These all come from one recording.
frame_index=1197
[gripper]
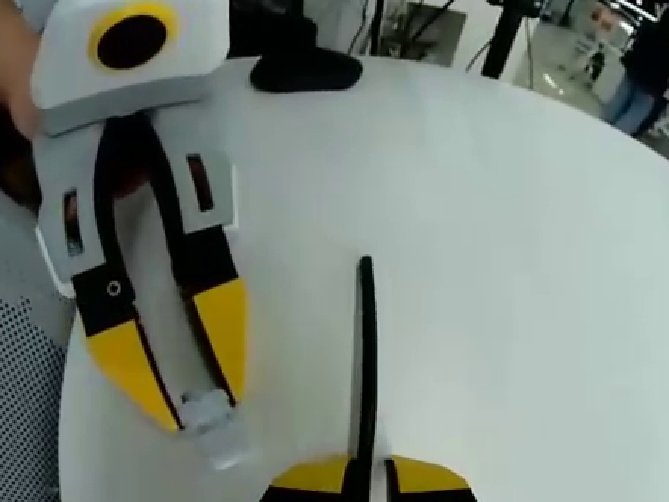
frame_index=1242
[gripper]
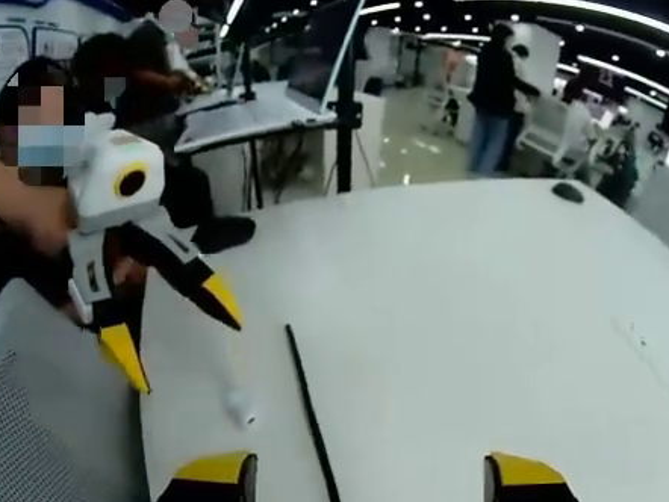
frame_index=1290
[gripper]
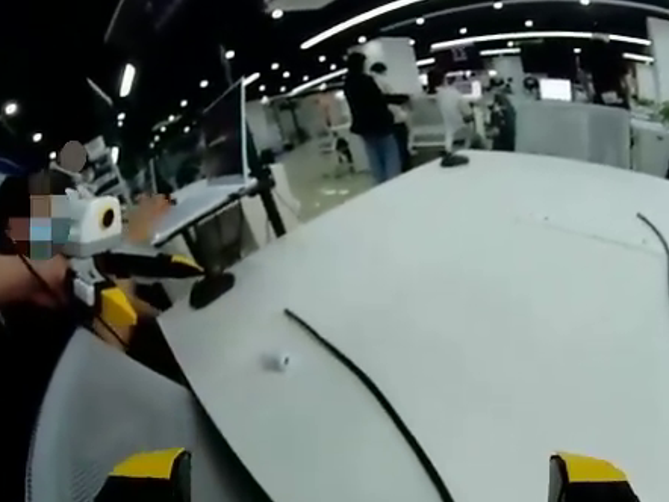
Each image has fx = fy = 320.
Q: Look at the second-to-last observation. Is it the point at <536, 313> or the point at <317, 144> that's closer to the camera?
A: point at <536, 313>
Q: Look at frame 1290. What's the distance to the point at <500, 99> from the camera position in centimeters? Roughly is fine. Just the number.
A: 230
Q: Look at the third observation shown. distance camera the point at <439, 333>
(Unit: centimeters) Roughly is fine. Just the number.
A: 33
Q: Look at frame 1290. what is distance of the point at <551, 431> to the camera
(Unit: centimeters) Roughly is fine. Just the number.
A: 18
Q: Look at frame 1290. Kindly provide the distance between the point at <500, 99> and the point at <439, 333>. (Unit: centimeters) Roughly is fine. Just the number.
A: 277
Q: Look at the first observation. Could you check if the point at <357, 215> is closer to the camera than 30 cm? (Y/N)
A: Y.
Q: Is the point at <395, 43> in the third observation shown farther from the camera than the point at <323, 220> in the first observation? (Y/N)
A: Y.
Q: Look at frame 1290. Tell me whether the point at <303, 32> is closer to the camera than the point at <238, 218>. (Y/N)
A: N.
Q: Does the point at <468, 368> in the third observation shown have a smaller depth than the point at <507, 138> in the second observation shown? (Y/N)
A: Y.
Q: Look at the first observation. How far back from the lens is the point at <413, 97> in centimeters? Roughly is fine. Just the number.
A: 27
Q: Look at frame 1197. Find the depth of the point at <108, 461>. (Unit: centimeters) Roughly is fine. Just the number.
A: 10
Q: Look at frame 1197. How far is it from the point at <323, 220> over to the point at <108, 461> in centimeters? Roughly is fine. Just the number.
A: 17
